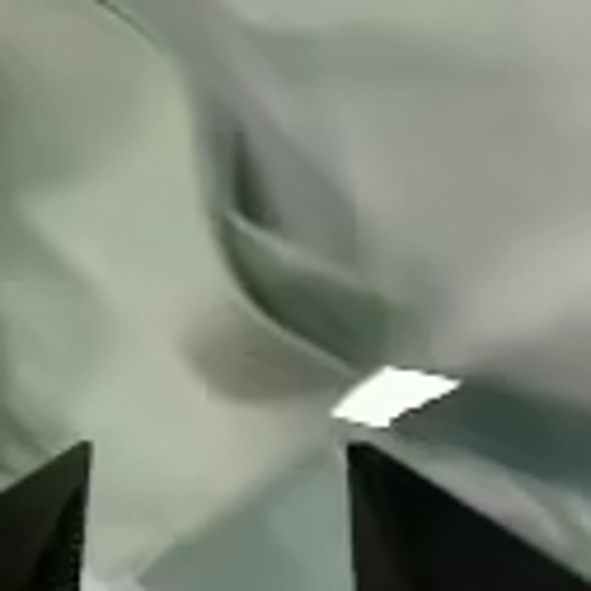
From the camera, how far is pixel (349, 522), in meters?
Approximately 0.197 meters
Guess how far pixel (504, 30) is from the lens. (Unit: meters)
Approximately 0.126 meters
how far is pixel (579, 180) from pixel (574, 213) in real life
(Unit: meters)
Approximately 0.005 meters
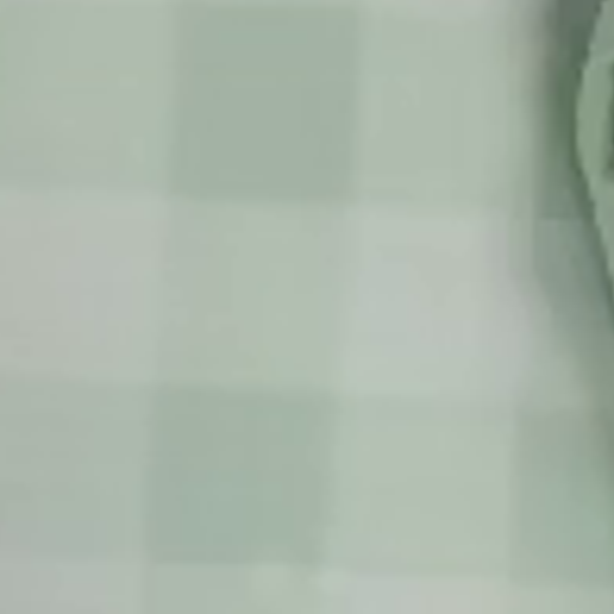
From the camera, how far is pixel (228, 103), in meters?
Approximately 0.321 meters
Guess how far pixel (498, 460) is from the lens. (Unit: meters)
Approximately 0.329 meters
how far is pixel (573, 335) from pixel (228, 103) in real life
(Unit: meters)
Approximately 0.092 meters
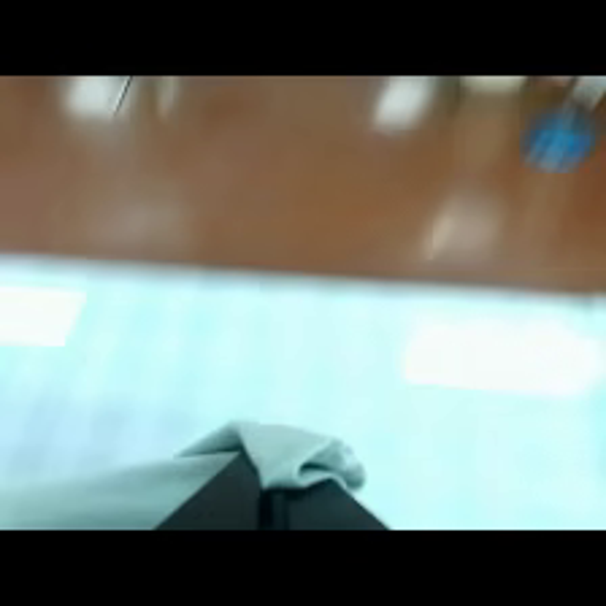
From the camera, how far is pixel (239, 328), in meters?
Approximately 0.797 meters
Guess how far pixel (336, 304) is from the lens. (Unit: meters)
Approximately 0.813 meters
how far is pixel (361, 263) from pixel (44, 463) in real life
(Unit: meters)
Approximately 0.478 meters
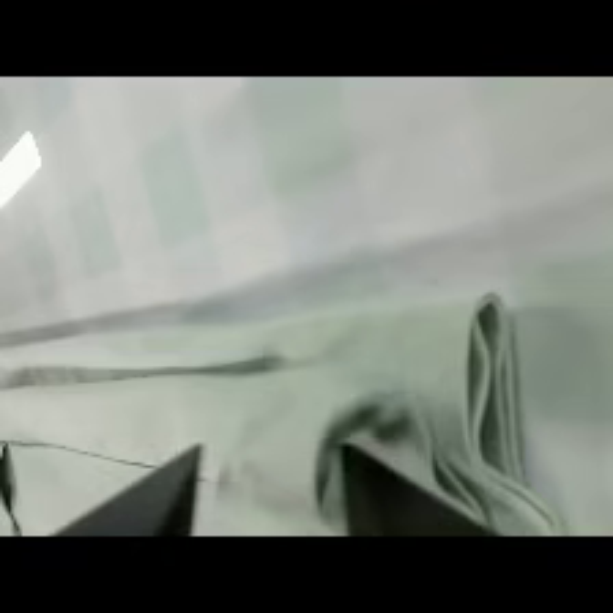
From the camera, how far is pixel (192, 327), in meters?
Approximately 0.283 meters
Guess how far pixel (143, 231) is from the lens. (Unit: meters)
Approximately 0.286 meters
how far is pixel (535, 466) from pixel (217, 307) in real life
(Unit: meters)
Approximately 0.135 meters
